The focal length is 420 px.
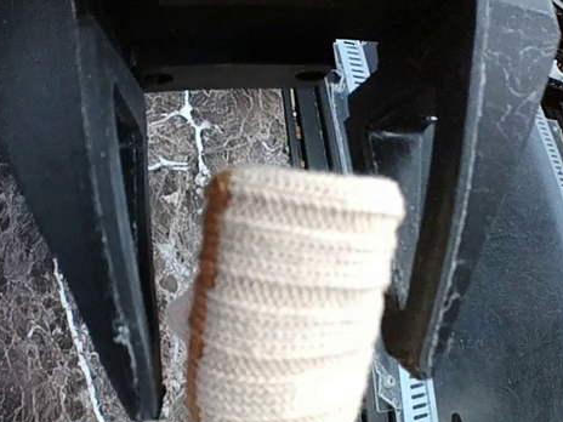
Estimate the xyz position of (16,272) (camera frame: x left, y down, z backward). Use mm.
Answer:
(242, 56, -325)

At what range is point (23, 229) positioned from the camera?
1.121 ft

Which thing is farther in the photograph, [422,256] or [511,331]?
[511,331]

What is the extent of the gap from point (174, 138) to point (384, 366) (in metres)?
0.32

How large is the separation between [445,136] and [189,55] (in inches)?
2.41

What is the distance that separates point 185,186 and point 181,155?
0.04 meters

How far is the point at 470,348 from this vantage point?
417 millimetres

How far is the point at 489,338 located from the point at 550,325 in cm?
12.2

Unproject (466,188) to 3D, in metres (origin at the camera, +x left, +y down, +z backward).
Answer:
(-0.030, -0.004, -0.064)

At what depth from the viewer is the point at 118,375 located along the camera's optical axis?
62mm

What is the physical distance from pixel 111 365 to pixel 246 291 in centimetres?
2.8

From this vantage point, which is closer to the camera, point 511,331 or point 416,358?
point 416,358

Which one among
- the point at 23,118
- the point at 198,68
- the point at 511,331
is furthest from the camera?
the point at 511,331

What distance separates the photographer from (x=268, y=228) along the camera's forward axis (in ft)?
0.18

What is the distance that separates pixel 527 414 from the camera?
40.4 cm

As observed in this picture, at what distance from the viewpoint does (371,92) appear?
96 millimetres

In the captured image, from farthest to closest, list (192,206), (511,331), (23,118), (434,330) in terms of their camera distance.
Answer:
(511,331), (192,206), (434,330), (23,118)

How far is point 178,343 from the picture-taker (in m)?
0.34

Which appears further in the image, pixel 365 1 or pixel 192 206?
pixel 192 206

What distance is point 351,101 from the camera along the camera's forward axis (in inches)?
4.25

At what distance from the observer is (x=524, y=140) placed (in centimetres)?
6.4

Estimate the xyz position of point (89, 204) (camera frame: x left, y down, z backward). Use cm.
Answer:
(2.5, -0.1, -5.1)

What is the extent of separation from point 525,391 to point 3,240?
23.62 inches
